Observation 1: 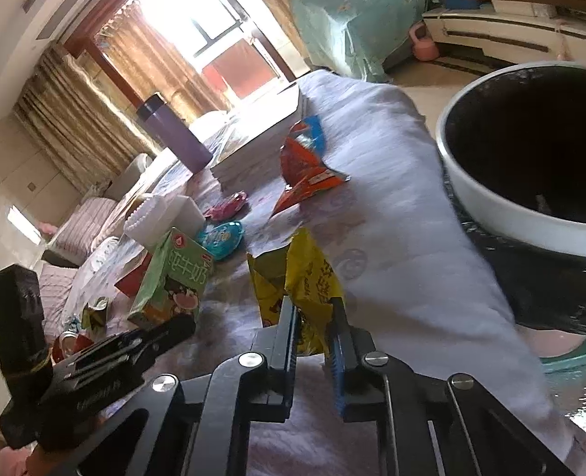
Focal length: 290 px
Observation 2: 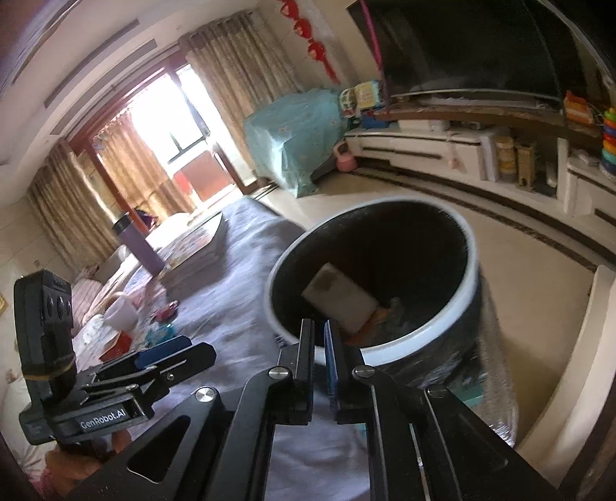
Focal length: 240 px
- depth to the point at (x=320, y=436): 138 millimetres
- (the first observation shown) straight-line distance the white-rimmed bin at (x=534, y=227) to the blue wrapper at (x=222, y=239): 235 millimetres
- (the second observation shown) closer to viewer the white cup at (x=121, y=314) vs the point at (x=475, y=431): The point at (x=475, y=431)
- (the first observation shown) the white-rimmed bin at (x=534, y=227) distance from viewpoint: 89 millimetres
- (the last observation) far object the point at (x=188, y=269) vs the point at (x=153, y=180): The point at (x=153, y=180)
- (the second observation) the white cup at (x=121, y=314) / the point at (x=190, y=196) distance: 3320 millimetres
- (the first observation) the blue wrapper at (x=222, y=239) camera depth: 255 millimetres
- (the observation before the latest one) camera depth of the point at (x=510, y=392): 79 millimetres
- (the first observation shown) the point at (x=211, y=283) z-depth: 244 millimetres
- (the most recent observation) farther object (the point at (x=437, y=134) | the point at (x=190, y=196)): The point at (x=190, y=196)
